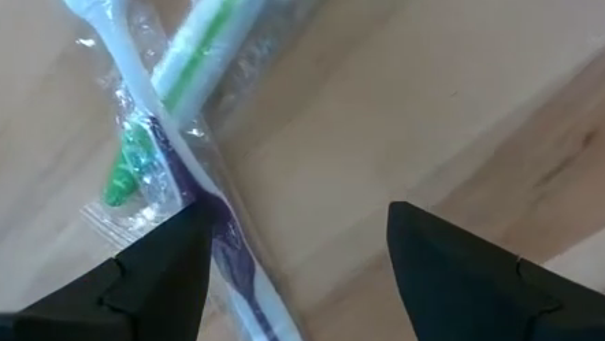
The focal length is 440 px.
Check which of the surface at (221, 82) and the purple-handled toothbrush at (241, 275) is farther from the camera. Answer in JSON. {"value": "purple-handled toothbrush at (241, 275)"}
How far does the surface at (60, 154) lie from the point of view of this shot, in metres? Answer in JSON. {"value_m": 0.119}
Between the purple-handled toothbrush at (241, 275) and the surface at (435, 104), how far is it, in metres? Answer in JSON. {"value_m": 0.072}
